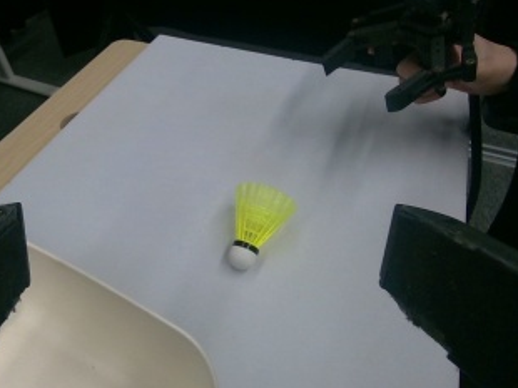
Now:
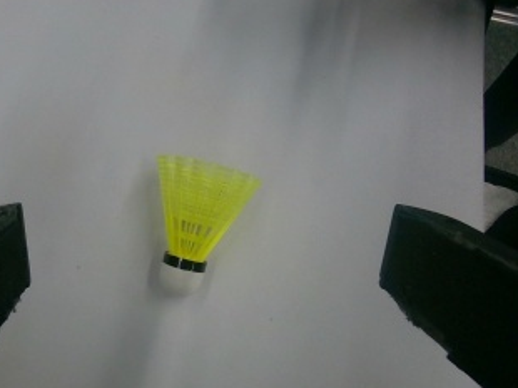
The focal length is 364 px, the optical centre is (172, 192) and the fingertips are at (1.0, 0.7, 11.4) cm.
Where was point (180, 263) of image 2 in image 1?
[243, 245]
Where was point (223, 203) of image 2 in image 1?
[272, 211]
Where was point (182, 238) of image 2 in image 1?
[246, 230]
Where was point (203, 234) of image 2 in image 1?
[258, 229]
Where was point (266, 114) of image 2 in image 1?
[308, 176]
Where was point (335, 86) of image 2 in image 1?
[356, 164]
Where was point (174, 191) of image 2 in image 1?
[243, 202]
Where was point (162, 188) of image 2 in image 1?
[237, 202]
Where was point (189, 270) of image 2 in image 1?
[248, 249]
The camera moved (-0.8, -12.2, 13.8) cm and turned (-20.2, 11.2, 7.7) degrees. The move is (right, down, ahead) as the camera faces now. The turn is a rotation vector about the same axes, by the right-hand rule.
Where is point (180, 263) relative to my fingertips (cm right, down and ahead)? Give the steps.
Match in image 1: (243, 245)
Lens distortion: small
Without the rotation = (243, 245) rotated by (20.2, -11.2, -7.7) degrees = (169, 110)
Parallax in y = 110 - 263 = -153 px
Pixels from centre = 110 - 192 = -82 px
Depth = (focal length * move down - pixels from centre * move ahead) / parallax = (364 * (-12.2) - (-82) * 13.8) / (-153) = (-4440.8 - (-1131.6)) / (-153) = -3309.2 / (-153) = 21.6 cm
Right of the camera = (x - centre x) * depth / focal length = (180 - 172) * 21.6 / 364 = 0.5 cm
Down from the camera = (y - centre y) * depth / focal length = (263 - 192) * 21.6 / 364 = 4.2 cm
From the fingertips = (right, down, depth) - fingertips = (0.5, 4.2, 21.6) - (1.0, 0.7, 11.4) = (-0.5, 3.5, 10.2) cm
Between the fingers? no
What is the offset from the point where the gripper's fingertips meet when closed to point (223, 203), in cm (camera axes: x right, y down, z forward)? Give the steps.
Match in image 1: (272, 211)
Lens distortion: small
Without the rotation = (272, 211) rotated by (20.2, -11.2, -7.7) degrees = (194, 72)
Parallax in y = 72 - 203 = -131 px
Pixels from centre = 72 - 192 = -120 px
Depth = (focal length * move down - pixels from centre * move ahead) / parallax = (364 * (-12.2) - (-120) * 13.8) / (-131) = (-4440.8 - (-1656)) / (-131) = -2784.8 / (-131) = 21.3 cm
Right of the camera = (x - centre x) * depth / focal length = (223 - 172) * 21.3 / 364 = 3.0 cm
Down from the camera = (y - centre y) * depth / focal length = (203 - 192) * 21.3 / 364 = 0.6 cm
From the fingertips = (right, down, depth) - fingertips = (3.0, 0.6, 21.3) - (1.0, 0.7, 11.4) = (2.0, -0.1, 9.9) cm
Between the fingers? no
